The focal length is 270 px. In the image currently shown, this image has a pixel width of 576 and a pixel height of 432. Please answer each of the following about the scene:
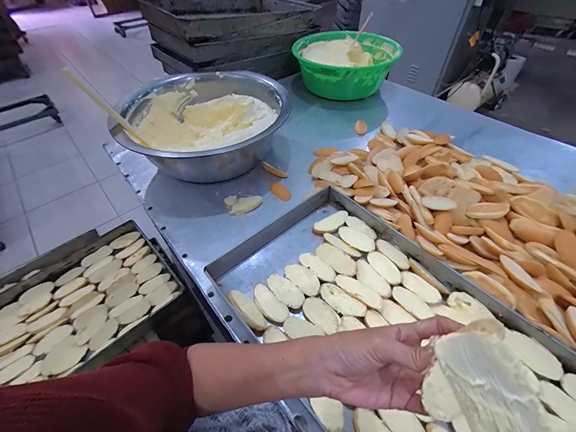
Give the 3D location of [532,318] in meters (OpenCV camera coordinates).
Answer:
(0.420, 0.175, 0.456)

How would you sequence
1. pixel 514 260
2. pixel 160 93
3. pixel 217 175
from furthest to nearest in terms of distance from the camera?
1. pixel 160 93
2. pixel 217 175
3. pixel 514 260

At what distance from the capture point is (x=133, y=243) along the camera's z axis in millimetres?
890

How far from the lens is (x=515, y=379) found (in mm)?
187

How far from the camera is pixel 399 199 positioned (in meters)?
0.64

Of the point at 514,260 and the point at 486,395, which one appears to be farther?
the point at 514,260

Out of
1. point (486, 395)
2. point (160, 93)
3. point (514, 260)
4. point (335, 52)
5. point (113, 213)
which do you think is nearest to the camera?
point (486, 395)

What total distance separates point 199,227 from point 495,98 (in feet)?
7.50

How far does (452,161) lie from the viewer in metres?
0.74

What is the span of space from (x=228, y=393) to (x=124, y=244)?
0.77m

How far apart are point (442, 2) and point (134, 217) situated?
2256 mm

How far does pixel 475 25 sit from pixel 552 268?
5.879 ft

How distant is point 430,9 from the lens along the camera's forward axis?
1704 millimetres

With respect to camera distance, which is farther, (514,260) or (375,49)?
(375,49)

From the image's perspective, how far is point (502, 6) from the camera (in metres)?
1.57

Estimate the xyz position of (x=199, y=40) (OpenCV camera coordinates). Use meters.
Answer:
(-0.283, -0.563, 0.852)

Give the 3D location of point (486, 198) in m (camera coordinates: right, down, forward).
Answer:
(0.467, -0.041, 0.624)

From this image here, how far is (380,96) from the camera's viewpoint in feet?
3.41

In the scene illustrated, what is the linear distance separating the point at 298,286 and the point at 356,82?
0.79 m

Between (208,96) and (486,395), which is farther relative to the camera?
(208,96)

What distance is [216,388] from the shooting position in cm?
29.5

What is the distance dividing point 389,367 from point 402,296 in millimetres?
270

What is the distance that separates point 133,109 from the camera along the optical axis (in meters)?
0.78
